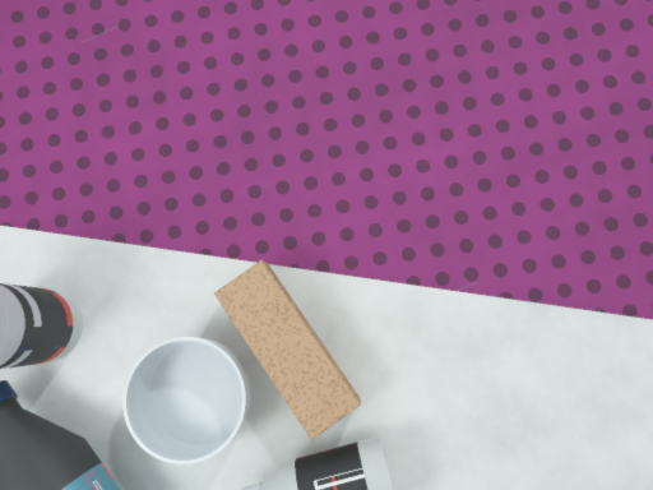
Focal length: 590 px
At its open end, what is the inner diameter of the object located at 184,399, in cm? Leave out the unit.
7.7
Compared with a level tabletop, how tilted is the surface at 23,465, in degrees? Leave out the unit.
32
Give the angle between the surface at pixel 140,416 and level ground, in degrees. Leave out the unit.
86
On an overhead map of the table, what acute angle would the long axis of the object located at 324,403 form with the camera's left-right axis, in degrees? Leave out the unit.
55
